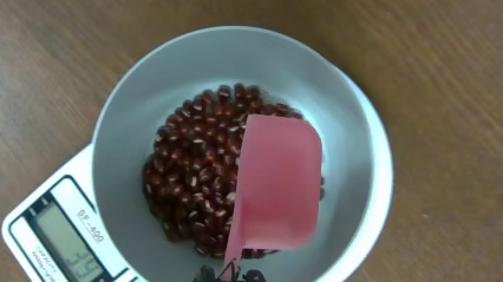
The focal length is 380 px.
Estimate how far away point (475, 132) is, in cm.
24.1
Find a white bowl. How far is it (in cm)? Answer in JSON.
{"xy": [228, 54], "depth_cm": 18.3}
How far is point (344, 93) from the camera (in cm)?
16.4
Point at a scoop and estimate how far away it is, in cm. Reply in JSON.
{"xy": [272, 141], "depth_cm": 12.4}
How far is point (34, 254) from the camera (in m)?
0.232
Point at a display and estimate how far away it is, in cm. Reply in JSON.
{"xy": [83, 268], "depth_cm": 22.8}
